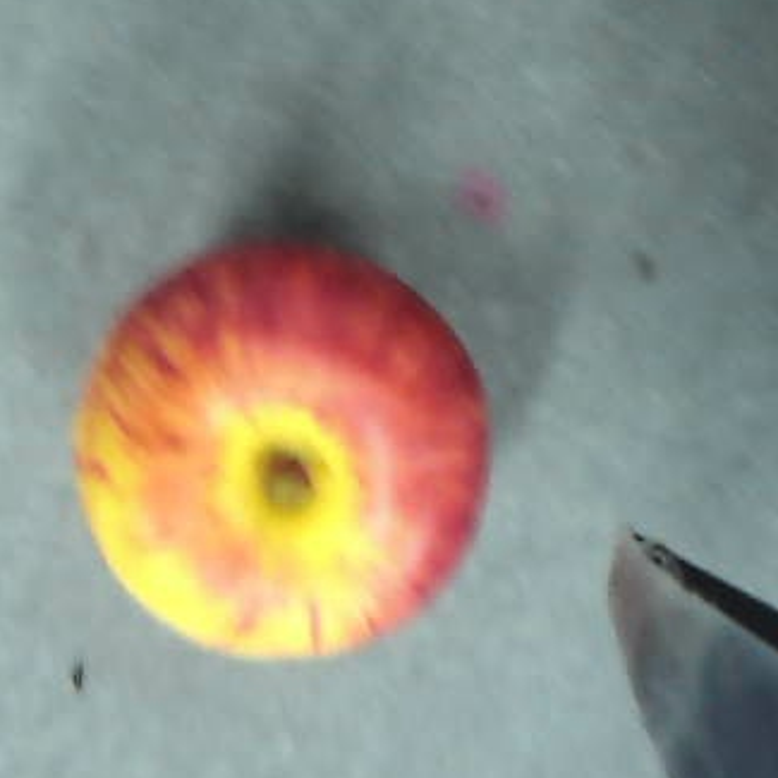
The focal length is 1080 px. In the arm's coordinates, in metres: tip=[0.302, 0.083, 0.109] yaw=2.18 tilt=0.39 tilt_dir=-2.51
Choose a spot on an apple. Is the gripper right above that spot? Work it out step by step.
Apple: at (283, 451)
Where the gripper would land: (263, 512)
Offset right in the picture ≈ 0.003 m
Offset up in the picture ≈ 0.010 m
Picture right, in the arm's axes = (cos(yaw), sin(yaw)) = (cos(2.18), sin(2.18)) = (-0.572, 0.820)
Picture up, in the arm's axes = (-sin(yaw), cos(yaw)) = (-0.820, -0.572)
Move = offset right · picture right + offset up · picture up = 0.003 · (-0.572, 0.820) + 0.010 · (-0.820, -0.572) = (-0.010, -0.003) m
Goal = tip + move = (0.302, 0.083) + (-0.010, -0.003) = (0.292, 0.080) m
Length of the move = √((-0.010)² + (-0.003)²) = 0.010 m
Lined up (within 0.02 m)? 0.010 < 0.02, so yes
